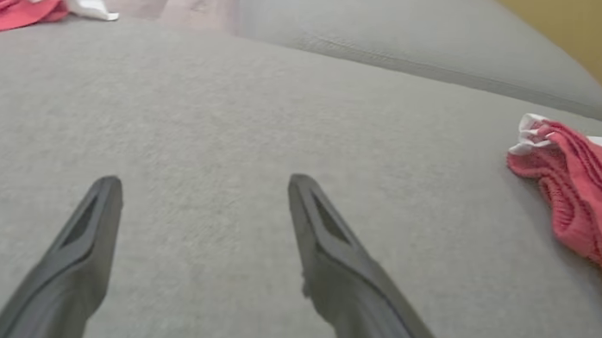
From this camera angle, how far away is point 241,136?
10.39 inches

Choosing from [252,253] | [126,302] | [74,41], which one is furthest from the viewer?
[74,41]

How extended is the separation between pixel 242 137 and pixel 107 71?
11.5 centimetres

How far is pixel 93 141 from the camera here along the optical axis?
21.8cm

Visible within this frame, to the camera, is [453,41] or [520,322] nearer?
[520,322]

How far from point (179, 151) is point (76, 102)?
77mm

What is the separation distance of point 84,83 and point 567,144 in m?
0.304

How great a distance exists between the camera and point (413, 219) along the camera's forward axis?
25.4cm

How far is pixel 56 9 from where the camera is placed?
1.068 ft

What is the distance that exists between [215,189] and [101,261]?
145 mm

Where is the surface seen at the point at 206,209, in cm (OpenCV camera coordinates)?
(-4.7, 2.0, 20.9)

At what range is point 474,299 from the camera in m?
0.225

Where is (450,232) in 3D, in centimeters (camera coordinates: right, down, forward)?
(8.0, 3.5, 25.6)

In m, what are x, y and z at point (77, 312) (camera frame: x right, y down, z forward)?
(-0.038, 0.025, 0.067)

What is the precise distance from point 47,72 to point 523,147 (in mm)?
327

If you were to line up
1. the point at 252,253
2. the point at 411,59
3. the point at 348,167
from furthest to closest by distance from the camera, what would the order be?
the point at 411,59 > the point at 348,167 > the point at 252,253

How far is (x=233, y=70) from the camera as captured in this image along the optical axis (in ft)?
1.106

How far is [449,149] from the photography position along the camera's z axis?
0.330 m

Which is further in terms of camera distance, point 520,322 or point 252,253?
point 520,322

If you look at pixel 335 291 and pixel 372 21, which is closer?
pixel 335 291

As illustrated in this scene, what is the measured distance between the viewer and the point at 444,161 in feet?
1.027

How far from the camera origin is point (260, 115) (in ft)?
0.952

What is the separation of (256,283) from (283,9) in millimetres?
579
